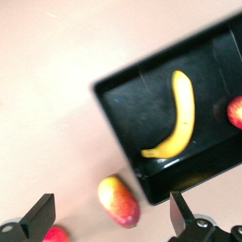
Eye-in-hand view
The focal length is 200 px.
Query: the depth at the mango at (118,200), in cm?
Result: roughly 39.5 cm
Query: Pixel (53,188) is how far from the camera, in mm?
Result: roughly 441 mm
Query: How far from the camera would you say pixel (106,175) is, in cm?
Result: roughly 44.2 cm
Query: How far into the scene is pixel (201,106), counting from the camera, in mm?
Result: roughly 427 mm
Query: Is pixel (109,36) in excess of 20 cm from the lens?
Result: yes
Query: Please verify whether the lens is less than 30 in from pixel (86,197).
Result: yes
